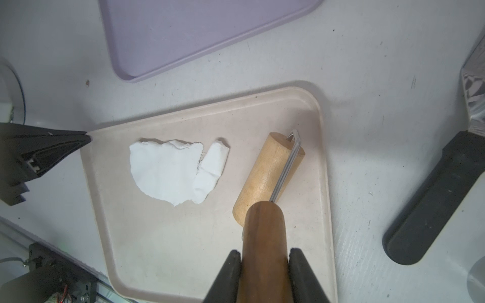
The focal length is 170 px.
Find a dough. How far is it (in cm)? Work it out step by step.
Position in the image: (173, 173)
Opposite edges: (179, 141), (180, 204)
Size in the image = √((180 − 179)² + (204 − 141)²) = 63 px
True size ≈ 8.7 cm
Distance = focal length × true size / size in the image = 170 × 8.7 / 63 = 23.5 cm
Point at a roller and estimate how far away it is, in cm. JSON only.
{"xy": [267, 175], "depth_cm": 15.5}
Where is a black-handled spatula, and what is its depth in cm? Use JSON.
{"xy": [433, 210], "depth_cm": 15.7}
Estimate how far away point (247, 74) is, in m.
0.207
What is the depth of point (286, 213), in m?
0.210
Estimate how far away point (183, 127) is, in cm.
23.9
